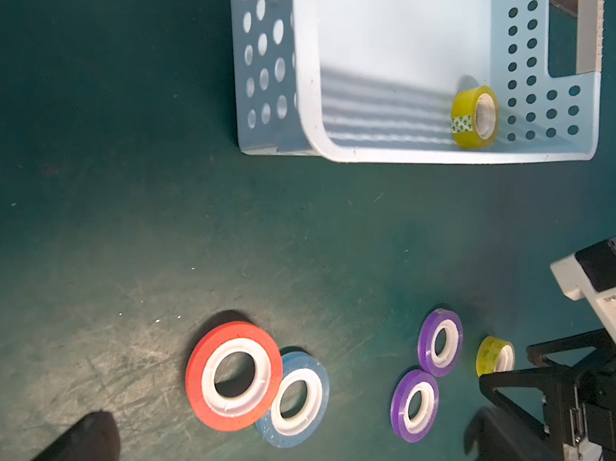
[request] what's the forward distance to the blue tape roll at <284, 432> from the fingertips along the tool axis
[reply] 7.9 cm
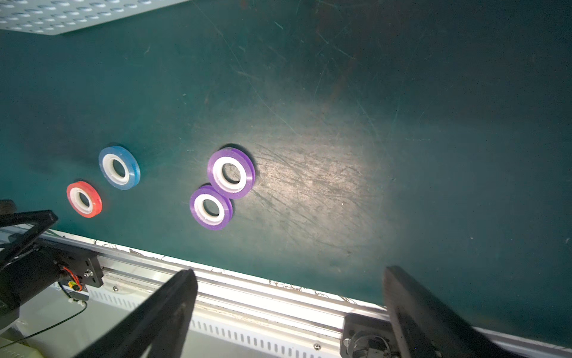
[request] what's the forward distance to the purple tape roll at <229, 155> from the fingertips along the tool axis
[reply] 13.3 cm
